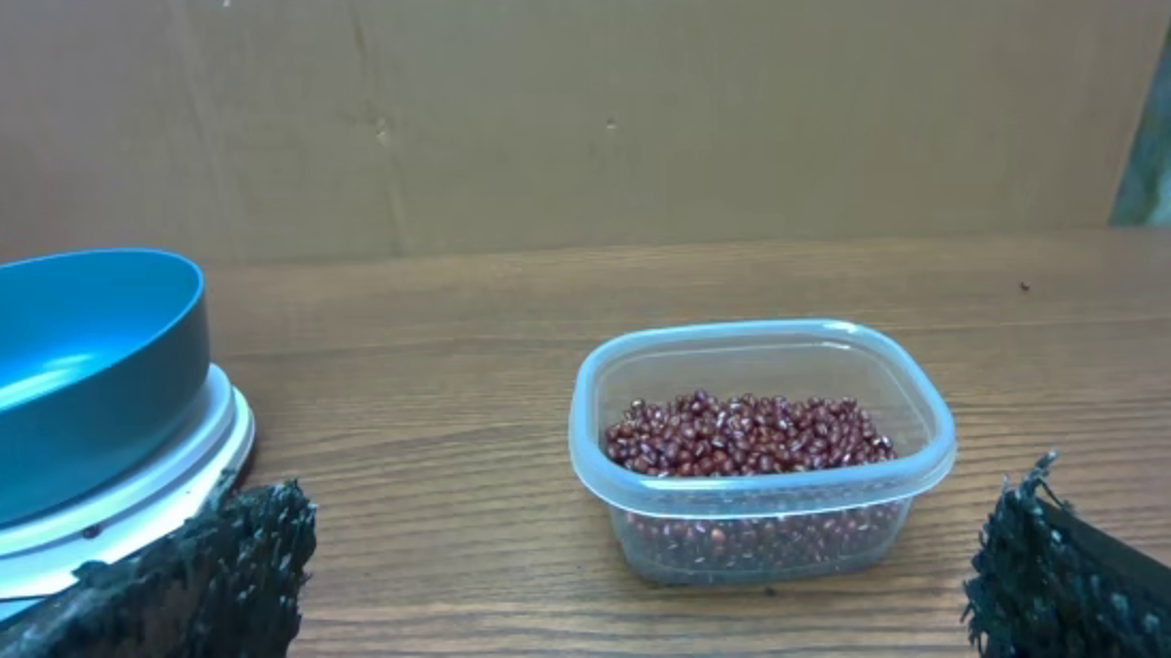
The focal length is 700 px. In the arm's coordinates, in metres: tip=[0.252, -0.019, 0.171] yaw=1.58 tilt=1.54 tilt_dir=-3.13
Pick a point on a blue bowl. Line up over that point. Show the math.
Blue bowl: pixel (90, 317)
Spot straight below the gripper: below the picture
Error right in the picture ≈ -0.318 m
Error up in the picture ≈ 0.260 m
Picture right, in the arm's axes = (cos(yaw), sin(yaw)) = (cos(1.58), sin(1.58)) = (-0.009, 1.000)
Picture up, in the arm's axes = (-sin(yaw), cos(yaw)) = (-1.000, -0.009)
Move = error right × picture right + error up × picture up = -0.318 × (-0.009, 1.000) + 0.260 × (-1.000, -0.009) = (-0.257, -0.320) m
New position = tip + move = (0.252, -0.019) + (-0.257, -0.320) = (-0.005, -0.339) m
Distance to move = √((-0.257)² + (-0.320)²) = 0.410 m
Lined up before the move (within 0.02 m)? 0.410 ≥ 0.02, so no
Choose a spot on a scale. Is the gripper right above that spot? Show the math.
Scale: pixel (105, 526)
Spot straight below the gripper: below the picture
Error right in the picture ≈ -0.247 m
Error up in the picture ≈ 0.151 m
Picture right, in the arm's axes = (cos(yaw), sin(yaw)) = (cos(1.58), sin(1.58)) = (-0.009, 1.000)
Picture up, in the arm's axes = (-sin(yaw), cos(yaw)) = (-1.000, -0.009)
Move = error right × picture right + error up × picture up = -0.247 × (-0.009, 1.000) + 0.151 × (-1.000, -0.009) = (-0.149, -0.248) m
New position = tip + move = (0.252, -0.019) + (-0.149, -0.248) = (0.103, -0.267) m
Distance to move = √((-0.149)² + (-0.248)²) = 0.289 m
Lined up (within 0.02 m)? 0.289 ≥ 0.02, so no
